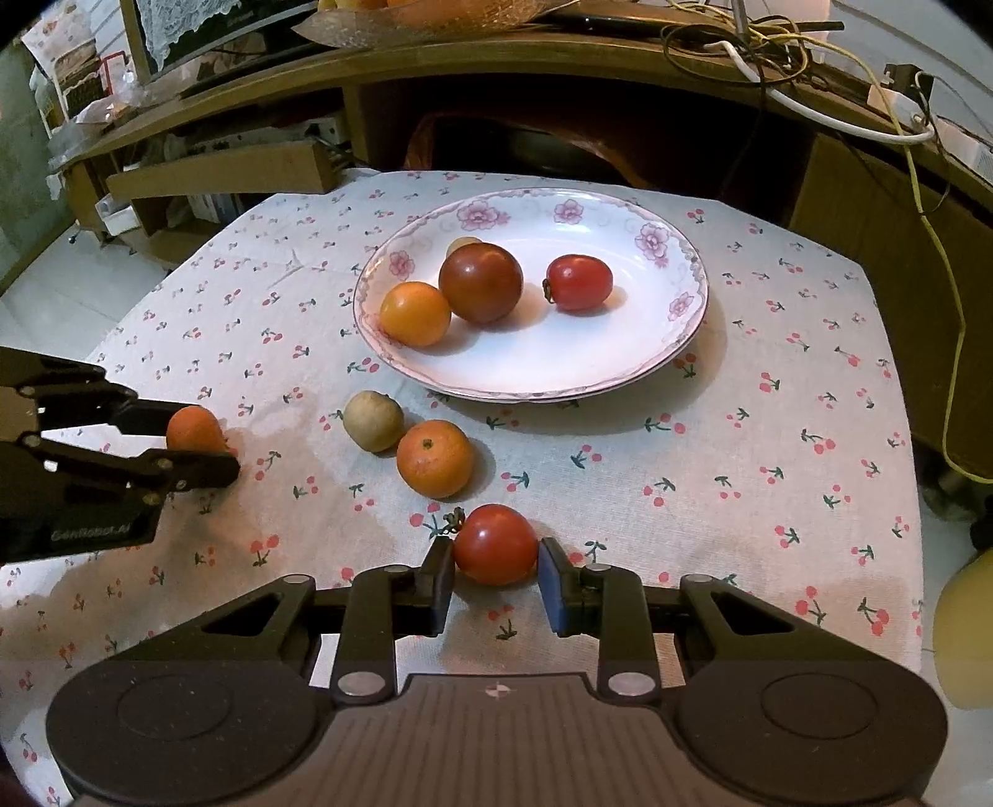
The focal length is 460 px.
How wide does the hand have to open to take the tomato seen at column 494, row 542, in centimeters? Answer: around 2.6 cm
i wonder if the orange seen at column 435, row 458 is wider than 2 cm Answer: yes
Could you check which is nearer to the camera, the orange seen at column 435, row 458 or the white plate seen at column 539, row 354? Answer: the orange
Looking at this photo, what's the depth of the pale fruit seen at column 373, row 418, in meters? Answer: around 0.195 m
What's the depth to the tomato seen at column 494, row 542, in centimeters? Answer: around 13.7 cm
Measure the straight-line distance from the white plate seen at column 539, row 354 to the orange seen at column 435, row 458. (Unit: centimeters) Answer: around 8.3 cm
